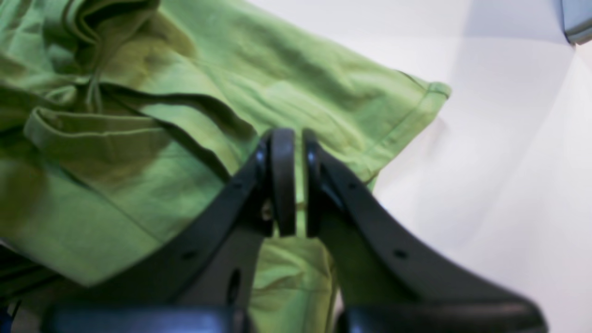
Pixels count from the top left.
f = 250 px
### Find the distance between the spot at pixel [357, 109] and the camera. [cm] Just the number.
18.3

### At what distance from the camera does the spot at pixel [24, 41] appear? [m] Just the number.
0.143

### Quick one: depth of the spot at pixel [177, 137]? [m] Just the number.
0.161

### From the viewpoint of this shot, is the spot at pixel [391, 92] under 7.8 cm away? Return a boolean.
False

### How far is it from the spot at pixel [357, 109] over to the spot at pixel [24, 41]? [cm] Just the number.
20.8

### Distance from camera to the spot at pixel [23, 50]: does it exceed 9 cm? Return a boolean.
True

